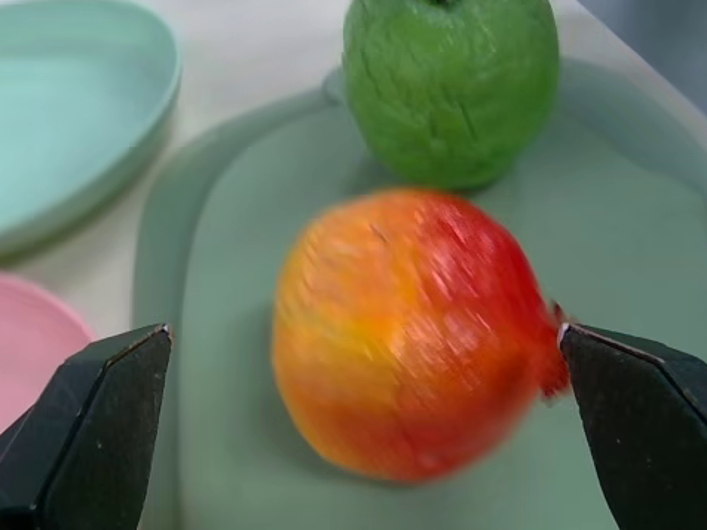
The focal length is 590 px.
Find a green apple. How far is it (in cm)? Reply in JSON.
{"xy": [453, 49], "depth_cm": 16.5}
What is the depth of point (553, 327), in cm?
12.9
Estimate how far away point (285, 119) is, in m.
0.25
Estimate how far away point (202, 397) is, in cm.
17.6
